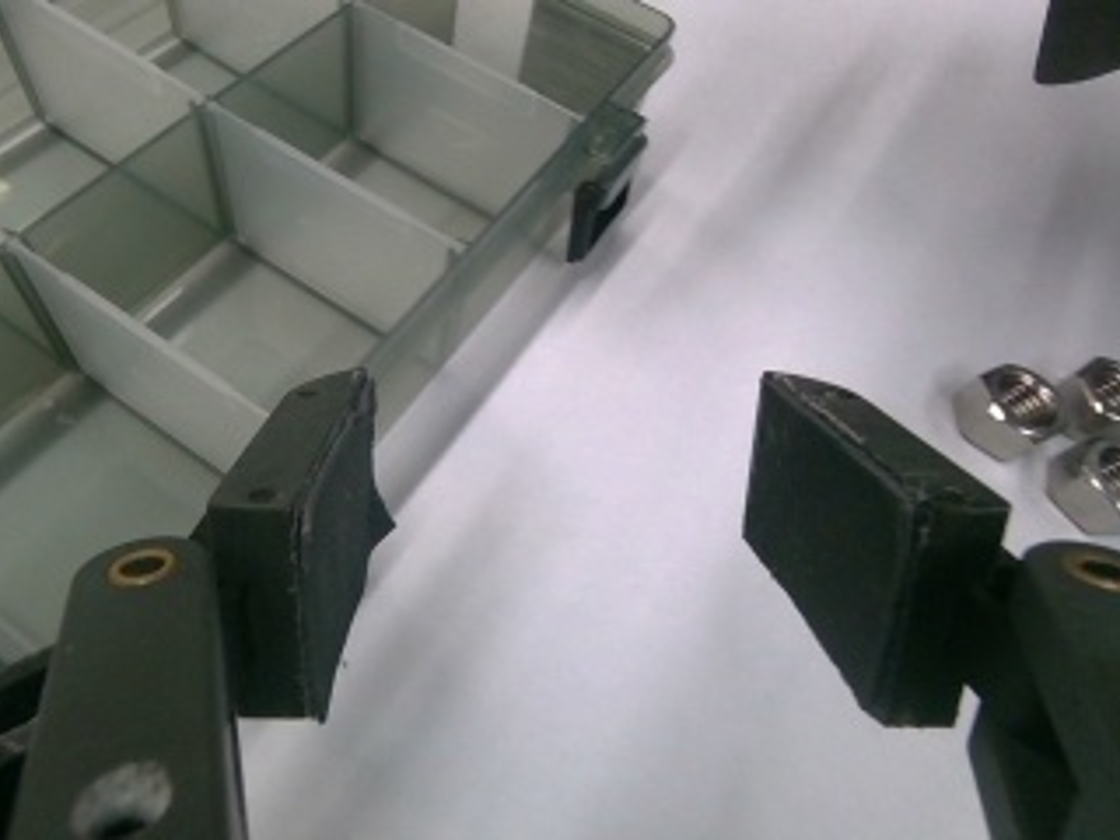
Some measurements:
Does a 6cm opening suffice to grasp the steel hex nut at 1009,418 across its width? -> yes
